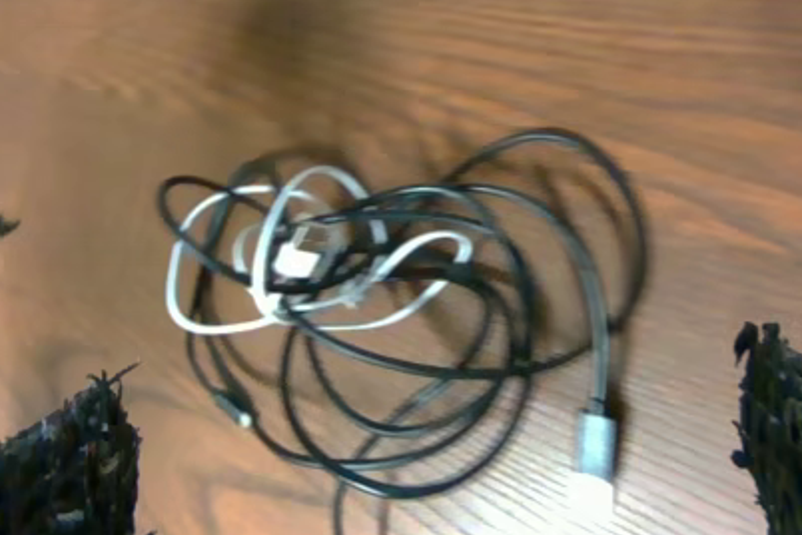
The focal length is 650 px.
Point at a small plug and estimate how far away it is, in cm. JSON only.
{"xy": [599, 426], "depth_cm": 26.1}
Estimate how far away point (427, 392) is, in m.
0.316
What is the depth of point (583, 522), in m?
0.266
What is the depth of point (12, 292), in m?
0.548
